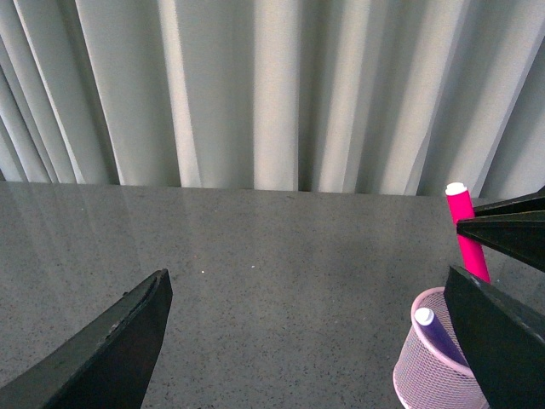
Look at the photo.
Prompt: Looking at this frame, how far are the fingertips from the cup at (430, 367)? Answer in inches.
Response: My estimate: 8.9 in.

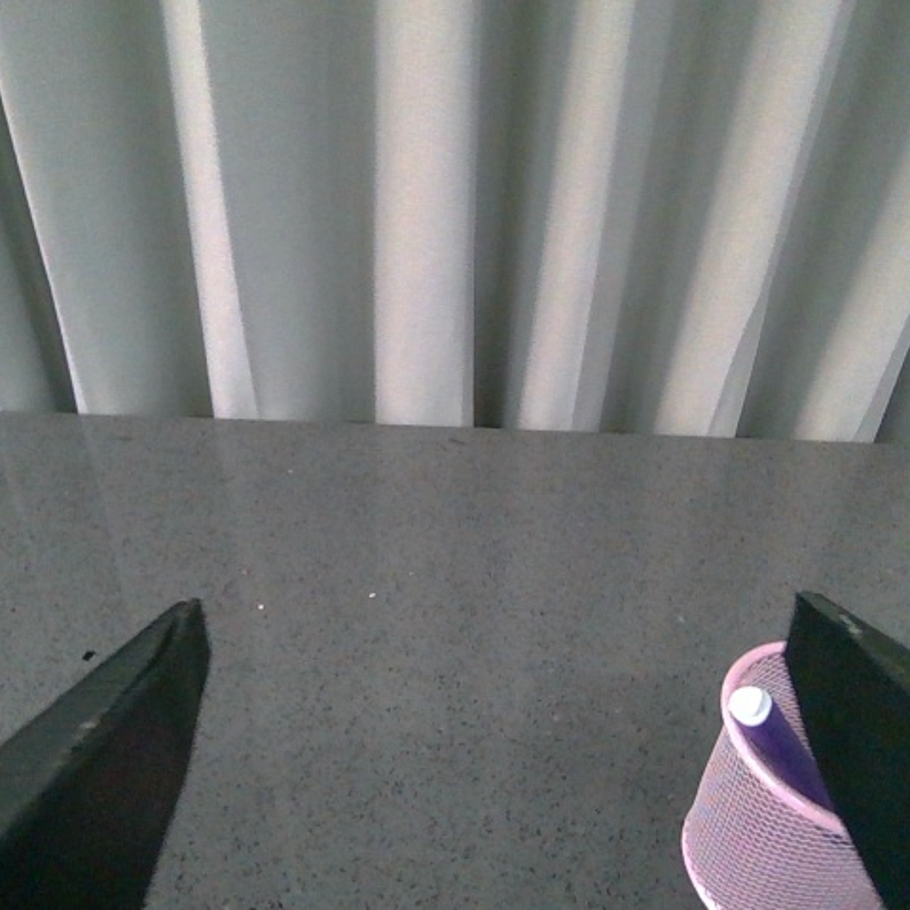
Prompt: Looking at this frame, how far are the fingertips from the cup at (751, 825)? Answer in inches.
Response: My estimate: 9.3 in.

